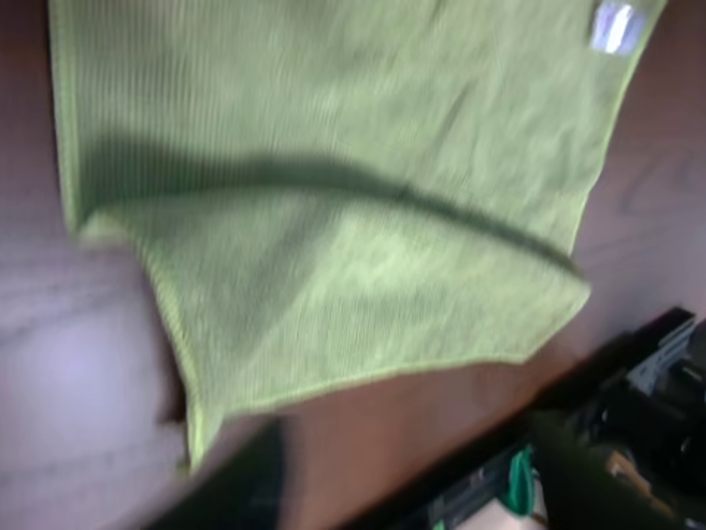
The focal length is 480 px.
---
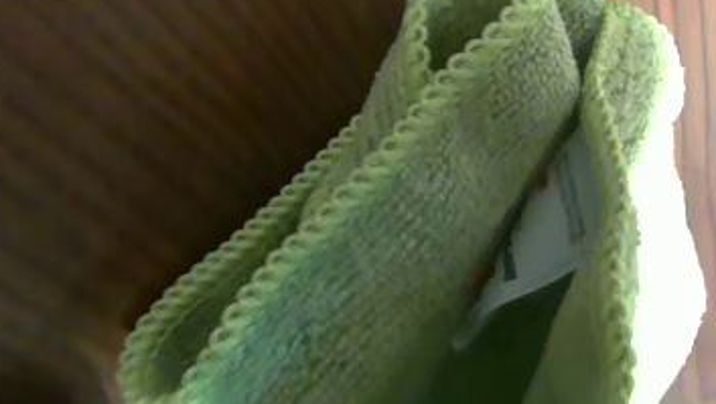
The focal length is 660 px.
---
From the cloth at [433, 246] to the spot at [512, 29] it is 31 mm.
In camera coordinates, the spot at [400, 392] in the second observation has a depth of 96 mm.
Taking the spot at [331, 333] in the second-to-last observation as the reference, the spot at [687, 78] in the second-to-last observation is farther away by 103 mm.
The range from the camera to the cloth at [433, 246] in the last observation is 91 mm.
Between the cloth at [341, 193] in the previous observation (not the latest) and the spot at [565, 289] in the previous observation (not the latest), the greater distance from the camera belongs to the spot at [565, 289] in the previous observation (not the latest).
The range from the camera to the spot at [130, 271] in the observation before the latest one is 178 mm.
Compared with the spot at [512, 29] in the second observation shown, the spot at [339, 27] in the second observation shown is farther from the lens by 22 mm.
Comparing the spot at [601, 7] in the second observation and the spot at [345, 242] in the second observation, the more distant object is the spot at [601, 7] in the second observation.
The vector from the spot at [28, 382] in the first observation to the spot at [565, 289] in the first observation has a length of 325 mm.
